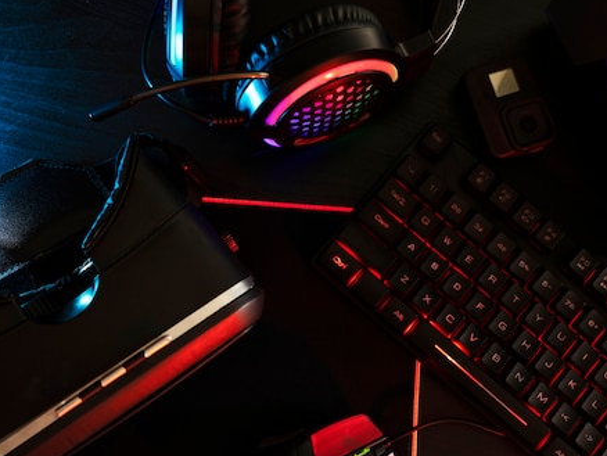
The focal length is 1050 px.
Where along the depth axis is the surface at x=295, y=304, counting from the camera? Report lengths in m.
0.700 m
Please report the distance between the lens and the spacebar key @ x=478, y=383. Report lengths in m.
0.680 m
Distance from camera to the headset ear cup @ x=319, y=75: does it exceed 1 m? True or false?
False
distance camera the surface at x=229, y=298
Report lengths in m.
0.614 m
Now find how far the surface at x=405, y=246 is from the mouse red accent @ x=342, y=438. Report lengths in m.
0.129 m
